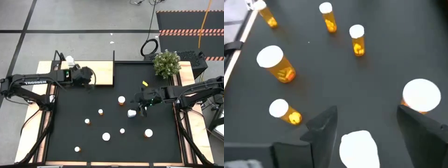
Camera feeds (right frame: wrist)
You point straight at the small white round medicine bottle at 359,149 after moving 3 mm to the left and 65 mm down.
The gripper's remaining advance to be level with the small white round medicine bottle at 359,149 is 31 mm.
